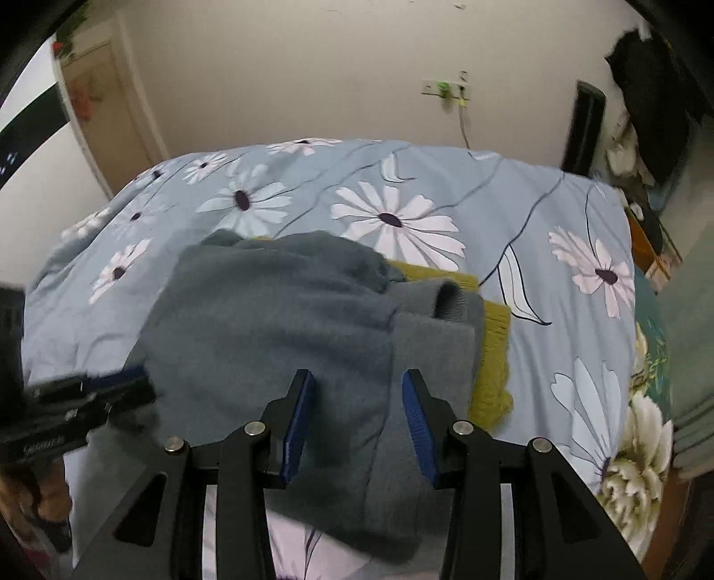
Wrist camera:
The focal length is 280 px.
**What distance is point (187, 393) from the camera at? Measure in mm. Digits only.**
140

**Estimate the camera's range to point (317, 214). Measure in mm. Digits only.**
342

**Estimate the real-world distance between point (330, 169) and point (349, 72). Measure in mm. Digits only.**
1182

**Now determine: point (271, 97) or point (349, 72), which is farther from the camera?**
point (271, 97)

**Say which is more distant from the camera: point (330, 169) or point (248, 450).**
point (330, 169)

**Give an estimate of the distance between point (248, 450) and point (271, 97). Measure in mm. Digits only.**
1889

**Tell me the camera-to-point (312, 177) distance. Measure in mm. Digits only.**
415

